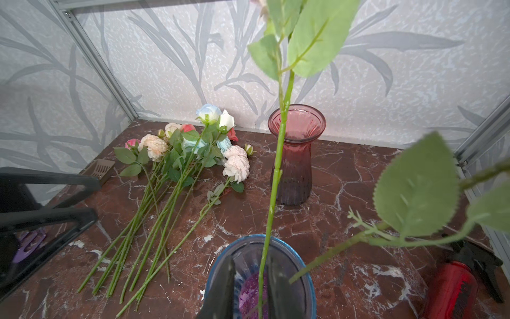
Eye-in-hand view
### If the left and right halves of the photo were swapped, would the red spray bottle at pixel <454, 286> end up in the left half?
yes

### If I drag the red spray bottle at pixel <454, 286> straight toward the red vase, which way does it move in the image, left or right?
left

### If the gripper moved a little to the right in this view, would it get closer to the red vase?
yes

